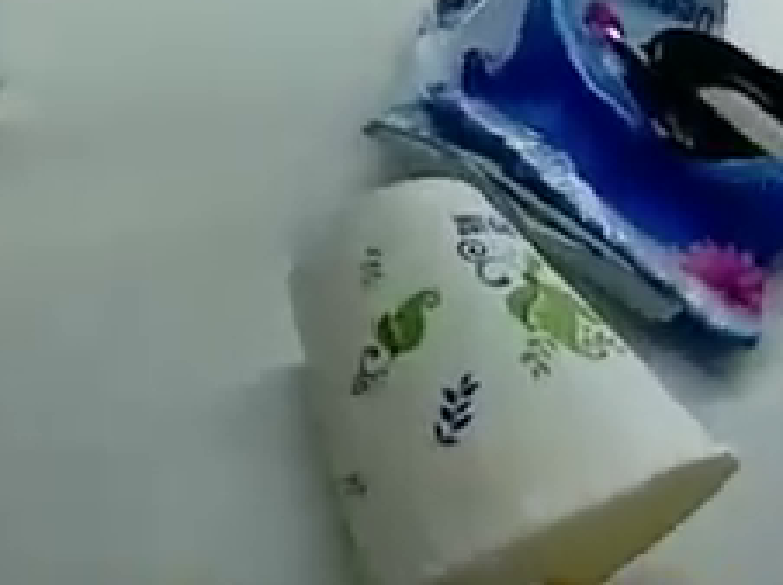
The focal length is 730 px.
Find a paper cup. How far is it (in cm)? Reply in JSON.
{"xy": [507, 455], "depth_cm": 10.9}
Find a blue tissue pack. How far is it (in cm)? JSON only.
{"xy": [517, 98], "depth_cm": 22.6}
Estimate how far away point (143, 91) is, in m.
0.240
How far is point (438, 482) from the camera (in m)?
0.111
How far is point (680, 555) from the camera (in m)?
0.161
